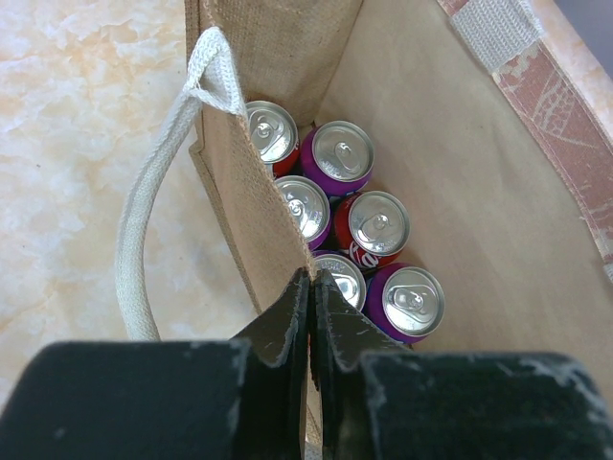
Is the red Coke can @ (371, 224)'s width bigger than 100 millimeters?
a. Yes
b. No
b.
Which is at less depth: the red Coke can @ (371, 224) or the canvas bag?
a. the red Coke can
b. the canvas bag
b.
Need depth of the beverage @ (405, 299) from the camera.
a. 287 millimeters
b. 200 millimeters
a.
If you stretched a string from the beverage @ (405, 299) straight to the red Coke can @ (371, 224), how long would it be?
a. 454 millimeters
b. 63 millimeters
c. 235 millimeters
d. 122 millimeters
b.
